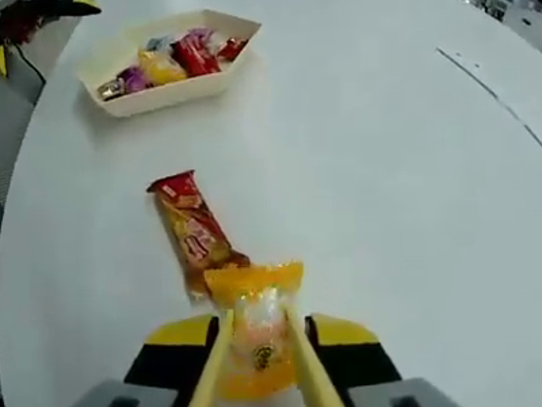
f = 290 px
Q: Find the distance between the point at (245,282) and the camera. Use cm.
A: About 14.2 cm
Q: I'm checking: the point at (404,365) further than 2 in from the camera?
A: Yes
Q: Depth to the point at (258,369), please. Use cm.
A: About 11.8 cm
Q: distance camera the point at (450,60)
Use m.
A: About 0.316 m
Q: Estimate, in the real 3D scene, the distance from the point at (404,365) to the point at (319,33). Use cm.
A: About 38.4 cm
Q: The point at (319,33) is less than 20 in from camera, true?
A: Yes
